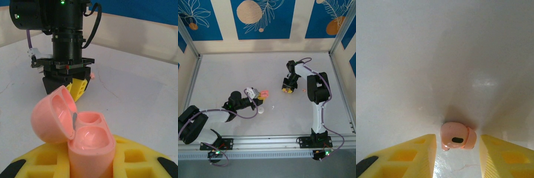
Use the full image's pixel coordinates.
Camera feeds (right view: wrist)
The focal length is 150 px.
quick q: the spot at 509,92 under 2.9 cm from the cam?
No
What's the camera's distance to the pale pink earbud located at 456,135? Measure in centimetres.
8.2 cm.
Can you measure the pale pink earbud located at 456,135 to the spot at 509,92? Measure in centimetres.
I'd say 3.7 cm.
